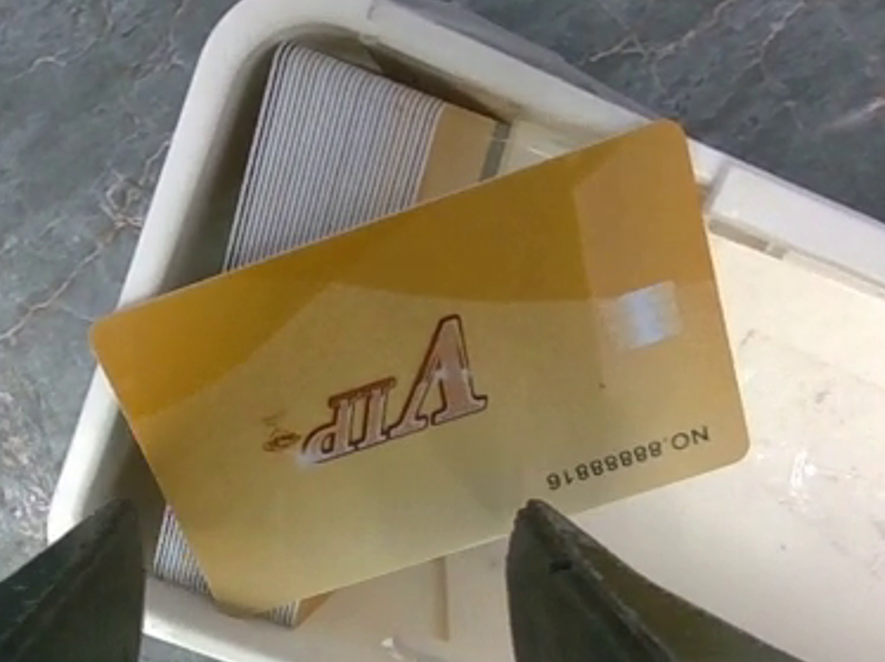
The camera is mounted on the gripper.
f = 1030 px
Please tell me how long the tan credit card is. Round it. Roughly 8 cm
